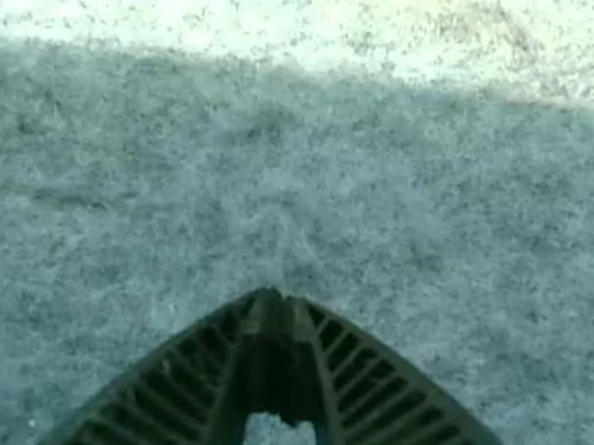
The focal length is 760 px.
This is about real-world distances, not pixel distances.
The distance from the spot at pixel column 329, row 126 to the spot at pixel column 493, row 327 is 6.0 centimetres.
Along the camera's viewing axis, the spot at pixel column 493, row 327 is 16.6 centimetres out.
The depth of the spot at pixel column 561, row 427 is 15.9 centimetres.
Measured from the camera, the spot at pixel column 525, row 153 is 18.1 centimetres away.
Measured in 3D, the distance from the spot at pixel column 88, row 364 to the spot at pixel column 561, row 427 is 9.9 centimetres.
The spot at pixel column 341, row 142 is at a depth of 18.1 centimetres.
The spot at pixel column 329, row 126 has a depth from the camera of 18.3 centimetres.
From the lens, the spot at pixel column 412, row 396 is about 10.0 centimetres away.
